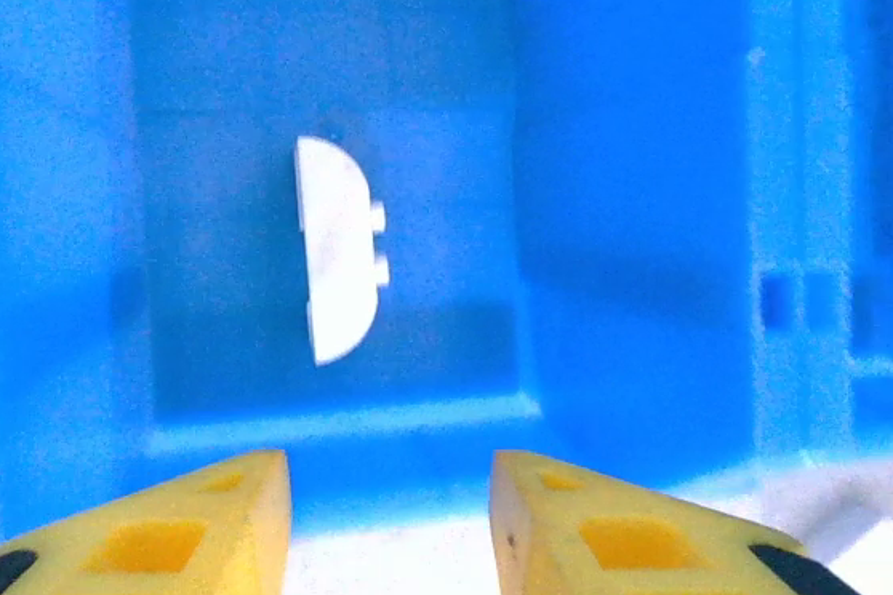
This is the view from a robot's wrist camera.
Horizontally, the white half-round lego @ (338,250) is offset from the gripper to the left.
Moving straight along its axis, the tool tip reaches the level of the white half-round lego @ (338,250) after 0.092 meters.
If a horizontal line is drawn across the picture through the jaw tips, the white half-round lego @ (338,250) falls above it.
